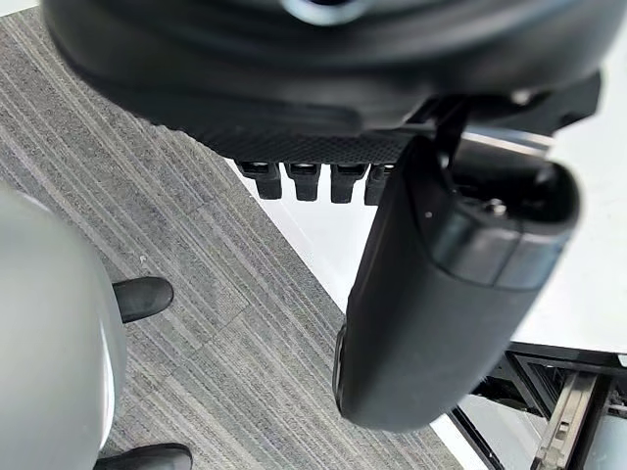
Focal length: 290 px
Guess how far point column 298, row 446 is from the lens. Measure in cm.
60.8 centimetres.
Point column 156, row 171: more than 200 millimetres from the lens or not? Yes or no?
Yes.
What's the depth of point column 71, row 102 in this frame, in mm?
497 millimetres.
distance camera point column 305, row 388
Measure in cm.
62.6 centimetres.
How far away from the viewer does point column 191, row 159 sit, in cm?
57.6 centimetres.
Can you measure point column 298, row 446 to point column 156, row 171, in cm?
61.5 centimetres.
